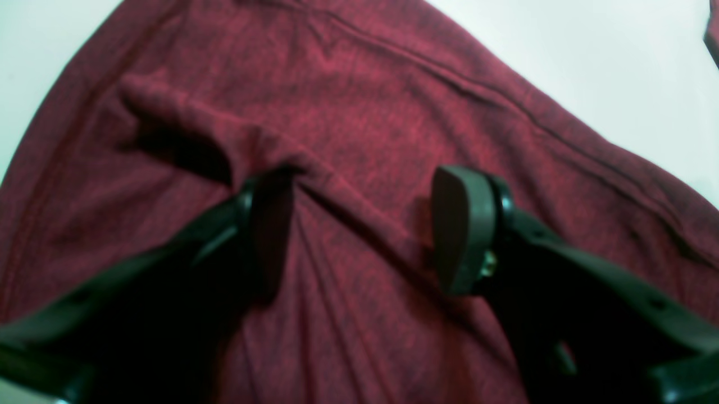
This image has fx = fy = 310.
Question: How far is it from the spot at <675, 288> over to the spot at <483, 40>, in centimeters?
Answer: 14.7 cm.

Question: The spot at <60, 256> is it farther from camera than the spot at <675, 288>?
Answer: No.

Question: Work out how far the spot at <365, 333> is from the spot at <60, 256>. Answer in centimeters.
Answer: 11.1 cm.

Question: Find the distance between the spot at <365, 333> and the camera. Answer in centimeters.
Answer: 11.7 cm.

Question: whats closer to the camera the spot at <21, 21> or the spot at <445, 223>
Answer: The spot at <445, 223>.

Question: How far is the spot at <627, 161> from me, looking through this camera, in centimeters?
Answer: 14.3 cm.

Question: distance from camera to the spot at <483, 40>, in centimeters?
Answer: 14.7 cm.

